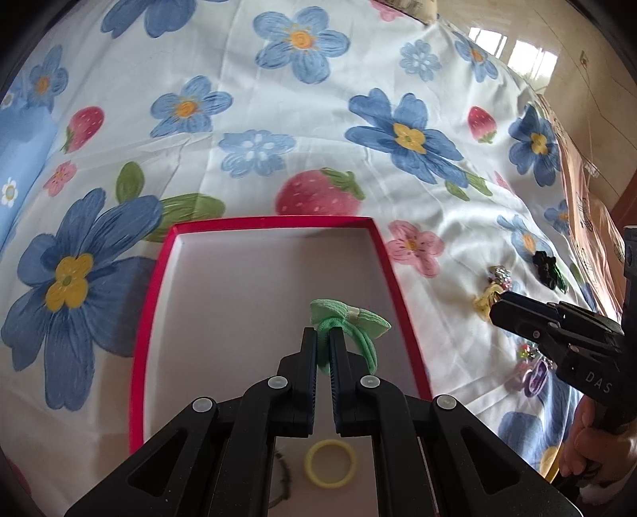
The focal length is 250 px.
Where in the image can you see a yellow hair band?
[330,463]

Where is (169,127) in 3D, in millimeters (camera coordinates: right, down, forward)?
(-250, -237, 290)

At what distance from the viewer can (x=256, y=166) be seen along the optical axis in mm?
317

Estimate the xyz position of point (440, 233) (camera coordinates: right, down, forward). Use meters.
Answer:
(0.155, -0.051, 0.294)

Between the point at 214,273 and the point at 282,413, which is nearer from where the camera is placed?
the point at 282,413

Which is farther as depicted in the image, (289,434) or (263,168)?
(263,168)

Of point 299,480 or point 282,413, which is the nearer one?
point 282,413

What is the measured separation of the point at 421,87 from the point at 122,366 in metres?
0.679

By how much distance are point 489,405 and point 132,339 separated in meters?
0.325

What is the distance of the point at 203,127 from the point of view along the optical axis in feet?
1.009

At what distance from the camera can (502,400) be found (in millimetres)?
169

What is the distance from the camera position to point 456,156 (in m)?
0.451

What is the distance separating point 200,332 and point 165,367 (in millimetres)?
44

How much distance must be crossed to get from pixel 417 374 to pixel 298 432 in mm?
127

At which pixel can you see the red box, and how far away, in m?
(159,274), 0.185 m

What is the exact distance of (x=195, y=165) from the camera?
28.5cm

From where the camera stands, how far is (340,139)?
0.375m

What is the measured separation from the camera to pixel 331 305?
0.127 meters

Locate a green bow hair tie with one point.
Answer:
(350,322)

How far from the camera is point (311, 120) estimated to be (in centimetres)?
37.6
